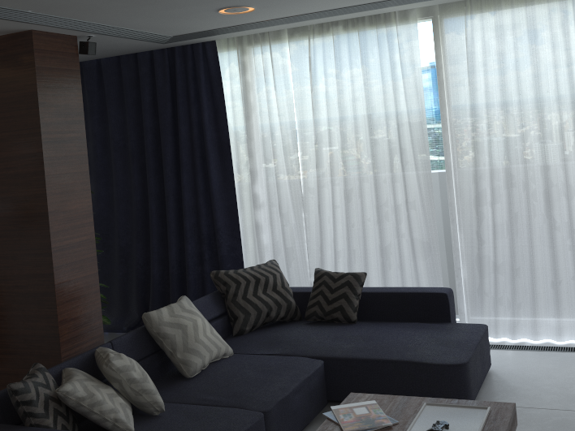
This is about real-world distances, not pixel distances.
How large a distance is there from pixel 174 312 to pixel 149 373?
0.37m

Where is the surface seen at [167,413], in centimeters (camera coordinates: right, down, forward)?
(-60, 99, 375)

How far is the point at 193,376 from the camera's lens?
13.9 feet

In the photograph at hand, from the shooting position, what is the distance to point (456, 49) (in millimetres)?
5290

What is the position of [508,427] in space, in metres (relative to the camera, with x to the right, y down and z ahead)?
(0.94, 0.90, 3.16)

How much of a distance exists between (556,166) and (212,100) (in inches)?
114

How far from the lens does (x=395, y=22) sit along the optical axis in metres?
5.46

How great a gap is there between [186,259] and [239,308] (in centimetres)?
147

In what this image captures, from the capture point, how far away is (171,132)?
6390 millimetres

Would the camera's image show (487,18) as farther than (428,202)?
No

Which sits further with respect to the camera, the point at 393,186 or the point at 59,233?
the point at 393,186

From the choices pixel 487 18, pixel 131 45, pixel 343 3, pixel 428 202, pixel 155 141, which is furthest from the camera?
pixel 155 141

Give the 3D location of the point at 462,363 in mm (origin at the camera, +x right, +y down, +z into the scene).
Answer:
(990, 829, 4159)

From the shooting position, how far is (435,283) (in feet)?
18.6

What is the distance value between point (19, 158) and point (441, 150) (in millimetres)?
3137

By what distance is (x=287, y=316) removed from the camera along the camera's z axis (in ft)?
17.4

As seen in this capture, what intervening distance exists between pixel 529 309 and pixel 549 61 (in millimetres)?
1819

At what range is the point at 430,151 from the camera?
5642mm

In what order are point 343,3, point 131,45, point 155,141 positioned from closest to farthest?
point 343,3, point 131,45, point 155,141

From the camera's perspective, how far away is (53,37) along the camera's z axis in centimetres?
503

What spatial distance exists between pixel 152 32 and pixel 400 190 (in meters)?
2.30

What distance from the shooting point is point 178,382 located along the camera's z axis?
4.20 m

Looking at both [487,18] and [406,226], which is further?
[406,226]
